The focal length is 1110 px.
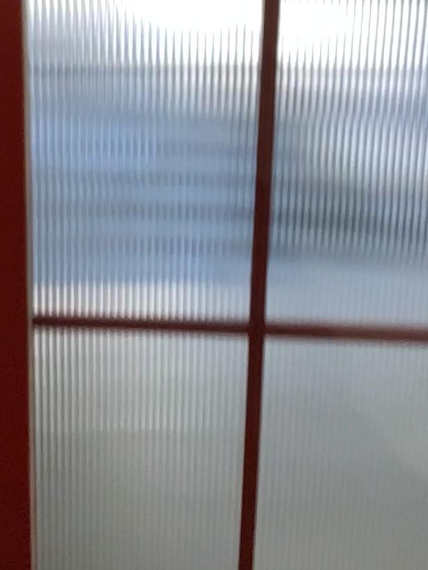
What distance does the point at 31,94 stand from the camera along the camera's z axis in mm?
1658

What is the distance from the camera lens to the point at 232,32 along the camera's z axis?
168 cm

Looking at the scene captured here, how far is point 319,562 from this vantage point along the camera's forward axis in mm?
2943

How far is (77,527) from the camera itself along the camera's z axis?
3.17 meters

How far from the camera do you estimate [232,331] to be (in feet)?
6.32

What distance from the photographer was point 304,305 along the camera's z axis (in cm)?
286

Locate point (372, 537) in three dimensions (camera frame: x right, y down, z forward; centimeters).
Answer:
(41, 64, 297)

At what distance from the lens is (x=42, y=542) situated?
3120 mm

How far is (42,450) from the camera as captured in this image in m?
3.44

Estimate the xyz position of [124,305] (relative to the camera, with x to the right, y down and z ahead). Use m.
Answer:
(-0.15, 0.03, 1.88)

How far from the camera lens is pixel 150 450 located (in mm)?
3402
